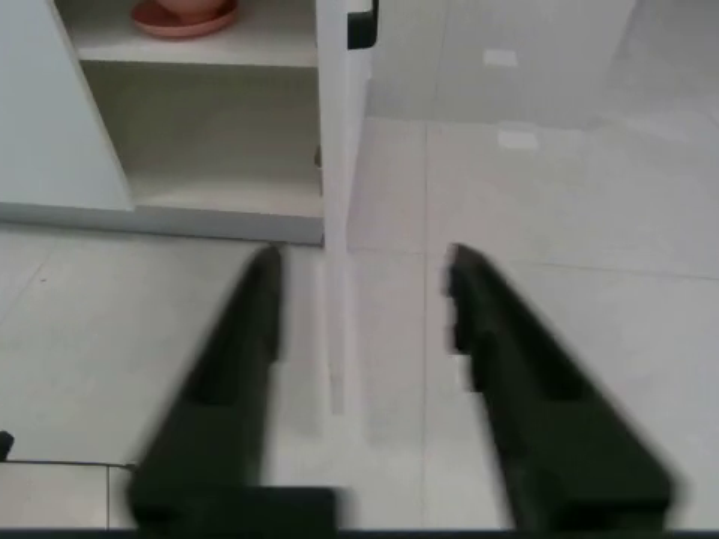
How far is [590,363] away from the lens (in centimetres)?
74.7

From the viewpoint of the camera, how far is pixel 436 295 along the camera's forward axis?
2.702 feet

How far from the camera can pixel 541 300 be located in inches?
32.51

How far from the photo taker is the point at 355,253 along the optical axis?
882 millimetres
